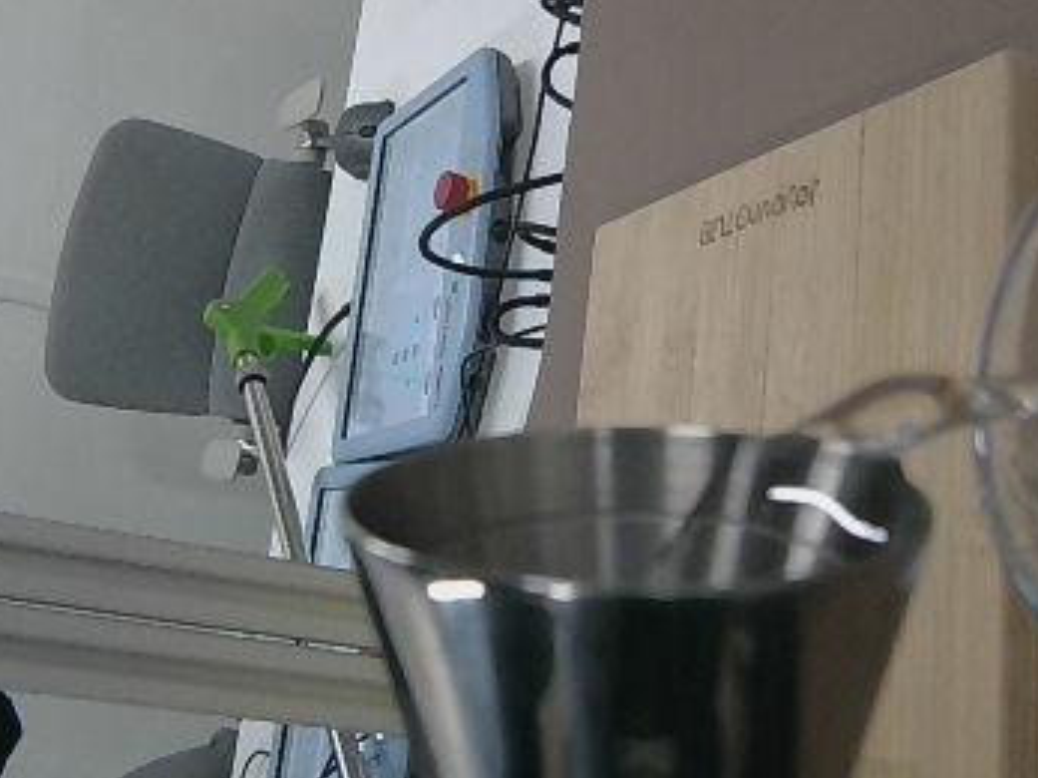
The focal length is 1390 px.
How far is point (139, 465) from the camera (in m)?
2.451
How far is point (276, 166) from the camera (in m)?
2.163
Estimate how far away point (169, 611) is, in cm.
53.3
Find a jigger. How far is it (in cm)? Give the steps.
Pixel: (635, 617)
Opposite edges: (396, 686), (877, 686)
Size in the image = 877 - 396 = 481 px
Actual size ~ 6.0 cm
Distance = focal length * actual size / size in the image = 1390 * 6.0 / 481 = 17.3 cm
